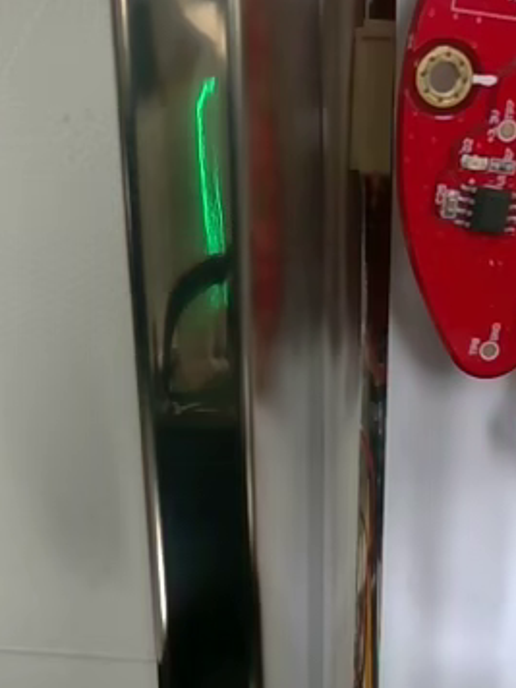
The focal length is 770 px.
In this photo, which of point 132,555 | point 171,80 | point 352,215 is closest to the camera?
point 171,80

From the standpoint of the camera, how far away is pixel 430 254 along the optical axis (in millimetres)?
85

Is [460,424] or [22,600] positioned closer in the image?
[460,424]

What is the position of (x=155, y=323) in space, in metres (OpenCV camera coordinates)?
(-0.010, -0.002, 0.075)

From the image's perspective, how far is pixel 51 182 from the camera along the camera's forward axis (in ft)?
0.34

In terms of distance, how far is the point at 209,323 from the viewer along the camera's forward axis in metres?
0.07

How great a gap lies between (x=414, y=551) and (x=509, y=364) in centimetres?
3.6

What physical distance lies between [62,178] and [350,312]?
42mm

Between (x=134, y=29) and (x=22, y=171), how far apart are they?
0.04m

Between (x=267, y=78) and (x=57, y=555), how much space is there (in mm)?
84

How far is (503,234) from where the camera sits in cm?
8.4

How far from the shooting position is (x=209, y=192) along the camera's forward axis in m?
0.07

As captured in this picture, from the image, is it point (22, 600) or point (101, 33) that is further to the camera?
point (22, 600)

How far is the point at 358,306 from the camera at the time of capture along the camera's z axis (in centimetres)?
10.0

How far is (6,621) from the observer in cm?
12.9

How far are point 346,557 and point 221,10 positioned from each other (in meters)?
0.07

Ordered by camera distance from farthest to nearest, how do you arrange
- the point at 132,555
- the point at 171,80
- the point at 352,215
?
the point at 132,555 > the point at 352,215 > the point at 171,80

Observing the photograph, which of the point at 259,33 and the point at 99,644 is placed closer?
the point at 259,33

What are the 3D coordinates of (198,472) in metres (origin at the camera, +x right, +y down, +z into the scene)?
(-0.006, 0.013, 0.079)

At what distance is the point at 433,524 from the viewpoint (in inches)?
4.27

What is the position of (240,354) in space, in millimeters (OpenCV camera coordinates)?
(-2, 1, 75)

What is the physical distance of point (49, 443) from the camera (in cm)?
11.7
